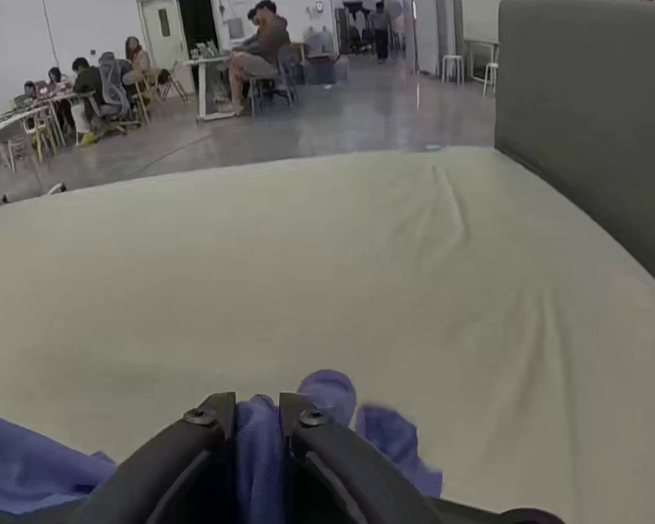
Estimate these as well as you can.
What is the true 3D distance from the spot at <485, 331> to the spot at <403, 223>?
a. 68 centimeters b. 32 centimeters
b

What depth would a depth sensor at the camera report for the spot at <475, 506>?
a. 116 centimeters b. 29 centimeters c. 73 centimeters d. 46 centimeters
b

Let me know the depth of the spot at <485, 331>.
a. 49 centimeters b. 23 centimeters
a

Compared with the spot at <403, 223>, is the spot at <323, 117> closer to the camera?
a. Yes b. No
b

Could you check which is nearer to the camera, the spot at <71, 14> or the spot at <386, 396>?
a. the spot at <386, 396> b. the spot at <71, 14>
a

Would you say the spot at <446, 19> sits under 200 centimeters away from the camera?
a. Yes b. No
b

